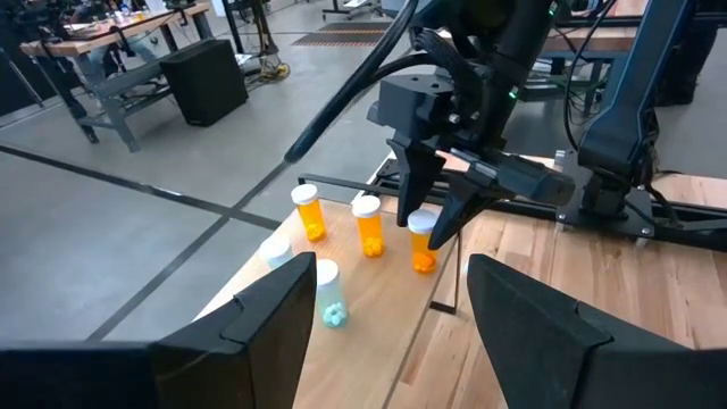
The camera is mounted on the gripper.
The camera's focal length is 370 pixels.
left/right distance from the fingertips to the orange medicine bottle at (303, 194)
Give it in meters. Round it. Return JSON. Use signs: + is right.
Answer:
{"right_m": -0.07}
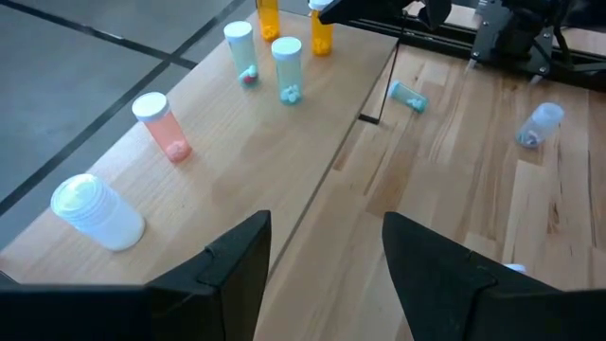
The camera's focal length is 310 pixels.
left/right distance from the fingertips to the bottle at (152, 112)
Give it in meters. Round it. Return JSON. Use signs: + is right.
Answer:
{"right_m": -0.13}
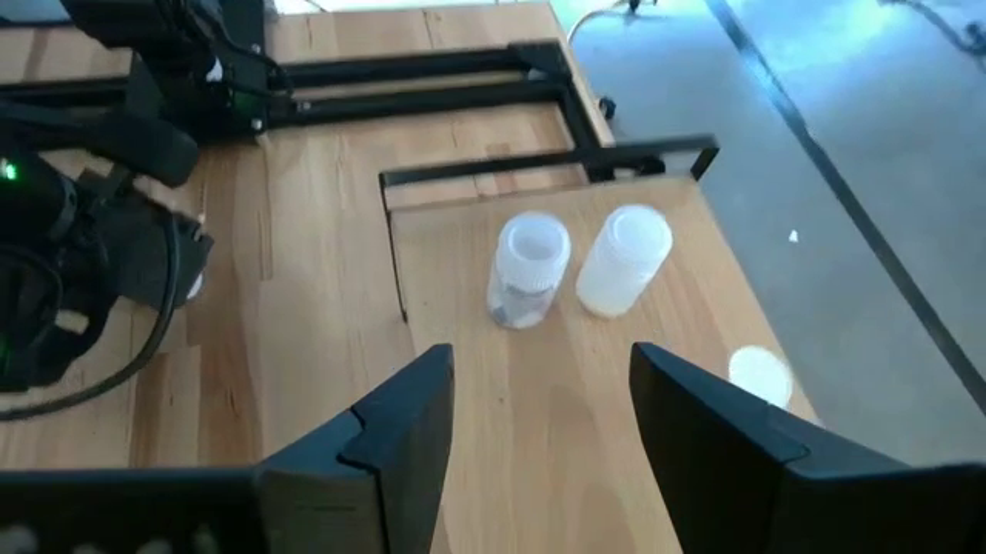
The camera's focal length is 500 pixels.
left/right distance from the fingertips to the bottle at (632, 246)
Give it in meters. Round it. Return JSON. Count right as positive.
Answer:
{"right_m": 0.05}
